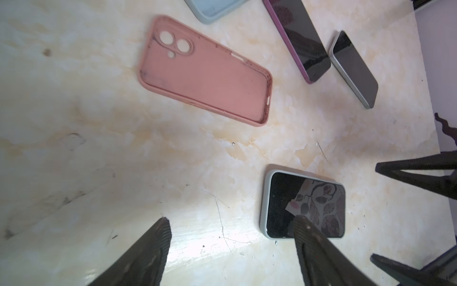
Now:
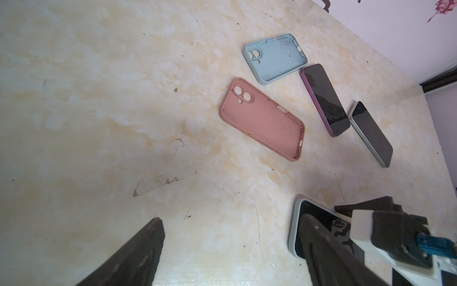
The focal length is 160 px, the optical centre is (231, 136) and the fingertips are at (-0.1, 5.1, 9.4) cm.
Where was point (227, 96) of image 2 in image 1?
[148, 51]
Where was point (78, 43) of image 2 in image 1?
out of view
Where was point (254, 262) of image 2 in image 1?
[219, 258]
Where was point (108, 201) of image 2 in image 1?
out of view
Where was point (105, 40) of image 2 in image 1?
out of view
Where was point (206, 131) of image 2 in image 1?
[120, 111]
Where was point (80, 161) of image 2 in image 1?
out of view
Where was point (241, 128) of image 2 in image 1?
[178, 96]
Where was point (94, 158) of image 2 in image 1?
out of view
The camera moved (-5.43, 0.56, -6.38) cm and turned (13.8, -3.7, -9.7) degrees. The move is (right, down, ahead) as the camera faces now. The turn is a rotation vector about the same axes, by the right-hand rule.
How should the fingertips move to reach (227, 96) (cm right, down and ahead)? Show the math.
In image 1: (148, 51)
Lens distortion: small
Corrected for the turn = (148, 51) rotated by (-13.8, 3.7, 9.7) degrees = (178, 87)
Disparity in x = 178 - 227 = -49 px
Pixels from centre = 178 - 231 = -53 px
Depth = (focal length * move right - pixels from centre * move ahead) / disparity = (160 * (-5.43) - (-53) * (-6.38)) / (-49) = (-868.8 - 338.14) / (-49) = -1206.94 / (-49) = 24.6 cm
Right of the camera: about -0.7 cm
Down from the camera: about -5.7 cm
From the fingertips = (right, down, depth) - fingertips = (-0.7, -5.7, 24.6) - (-0.1, 5.1, 9.4) = (-0.6, -10.8, 15.2) cm
Would closing now pinch that exact spot? no
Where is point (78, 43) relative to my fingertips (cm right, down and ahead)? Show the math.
In image 1: out of view, so can't triangulate
Depth: about 18.3 cm
Right of the camera: about -17.7 cm
Down from the camera: about -10.0 cm
From the fingertips = (right, down, depth) - fingertips = (-17.7, -10.0, 18.3) - (-0.1, 5.1, 9.4) = (-17.6, -15.1, 8.9) cm
Would closing now pinch that exact spot? no
